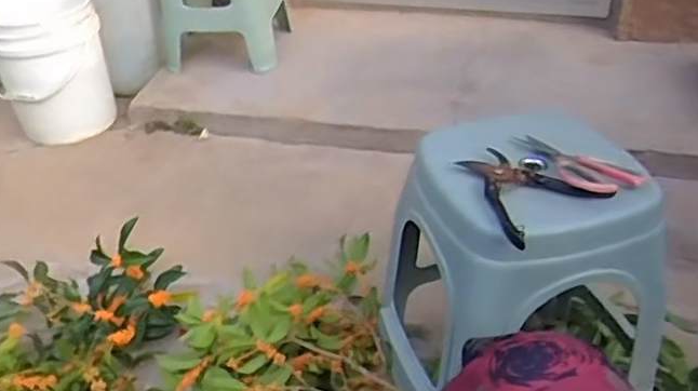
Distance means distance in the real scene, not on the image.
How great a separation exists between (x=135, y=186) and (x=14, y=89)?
50.7 cm

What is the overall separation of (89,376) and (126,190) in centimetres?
85.9

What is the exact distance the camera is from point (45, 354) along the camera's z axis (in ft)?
3.983

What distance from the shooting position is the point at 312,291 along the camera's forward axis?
126.6 cm

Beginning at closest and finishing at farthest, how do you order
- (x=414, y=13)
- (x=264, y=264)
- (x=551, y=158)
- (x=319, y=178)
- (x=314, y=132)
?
(x=551, y=158)
(x=264, y=264)
(x=319, y=178)
(x=314, y=132)
(x=414, y=13)

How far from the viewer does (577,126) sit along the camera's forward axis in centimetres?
104.6

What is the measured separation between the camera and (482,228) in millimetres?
843

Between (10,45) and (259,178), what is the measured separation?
2.689 feet

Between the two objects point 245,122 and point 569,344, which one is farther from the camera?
point 245,122

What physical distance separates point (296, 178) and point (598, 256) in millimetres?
1072

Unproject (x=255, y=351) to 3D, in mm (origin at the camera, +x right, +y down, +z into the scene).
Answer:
(-141, 236, 1032)

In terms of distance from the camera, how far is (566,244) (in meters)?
0.822

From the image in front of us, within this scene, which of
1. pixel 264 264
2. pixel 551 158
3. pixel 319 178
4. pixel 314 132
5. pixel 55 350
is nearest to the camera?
pixel 551 158

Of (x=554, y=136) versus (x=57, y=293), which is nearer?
(x=554, y=136)

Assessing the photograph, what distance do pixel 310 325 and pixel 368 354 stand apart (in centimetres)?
11.4

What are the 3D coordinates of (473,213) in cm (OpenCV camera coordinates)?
(15.8, 2.3, 85.8)

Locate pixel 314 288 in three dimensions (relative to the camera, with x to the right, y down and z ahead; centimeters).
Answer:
(-6.4, 17.5, 127.3)

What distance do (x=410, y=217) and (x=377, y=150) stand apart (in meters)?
1.036

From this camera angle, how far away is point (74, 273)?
4.884 feet

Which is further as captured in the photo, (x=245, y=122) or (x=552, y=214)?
(x=245, y=122)

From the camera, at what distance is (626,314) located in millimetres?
1332

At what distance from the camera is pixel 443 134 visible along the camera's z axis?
103.9 centimetres

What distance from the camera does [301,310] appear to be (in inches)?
46.86
